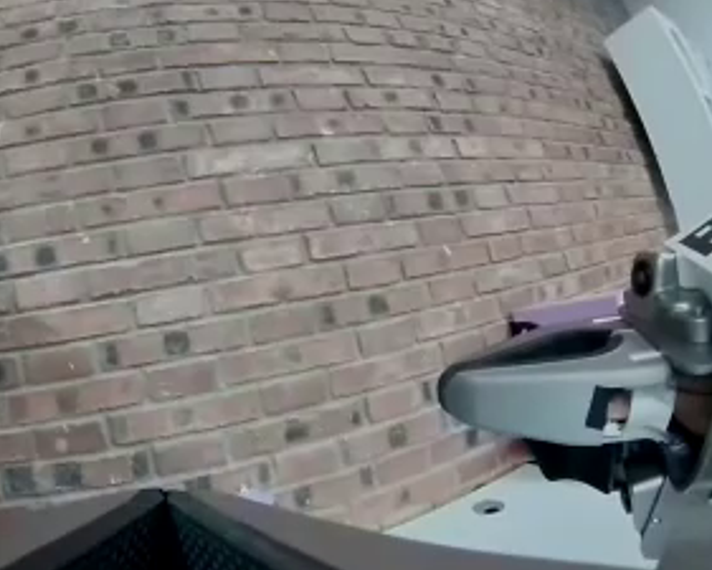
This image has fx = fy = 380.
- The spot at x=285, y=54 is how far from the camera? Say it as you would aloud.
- Seven hundred thirty-eight millimetres
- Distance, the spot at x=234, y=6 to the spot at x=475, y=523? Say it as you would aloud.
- One thousand one hundred ten millimetres
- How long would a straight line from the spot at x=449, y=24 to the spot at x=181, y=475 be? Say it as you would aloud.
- One thousand two hundred seventy-four millimetres
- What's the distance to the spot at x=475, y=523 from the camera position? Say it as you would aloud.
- Six hundred sixty-three millimetres
